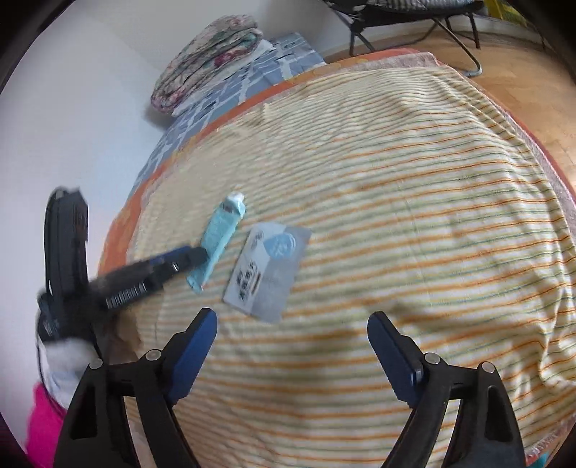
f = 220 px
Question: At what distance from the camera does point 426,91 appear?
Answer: Roughly 0.173 m

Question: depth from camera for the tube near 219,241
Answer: Roughly 0.211 m

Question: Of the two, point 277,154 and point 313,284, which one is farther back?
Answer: Point 277,154

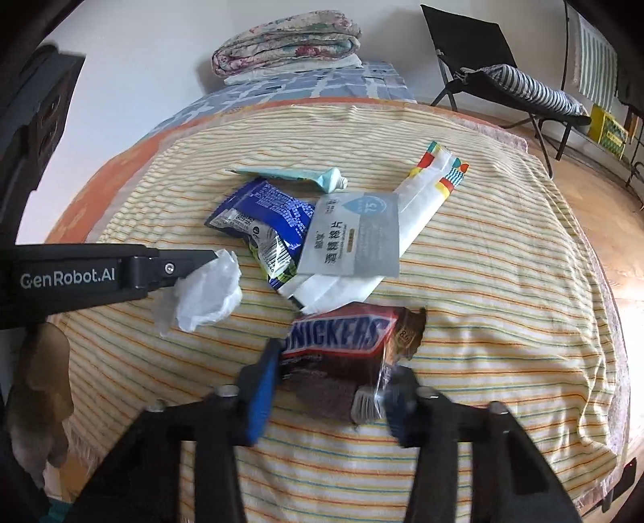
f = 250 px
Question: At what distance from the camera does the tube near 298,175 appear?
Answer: Roughly 0.182 m

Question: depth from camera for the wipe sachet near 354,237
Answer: Roughly 0.152 m

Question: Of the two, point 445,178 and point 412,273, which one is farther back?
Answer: Point 445,178

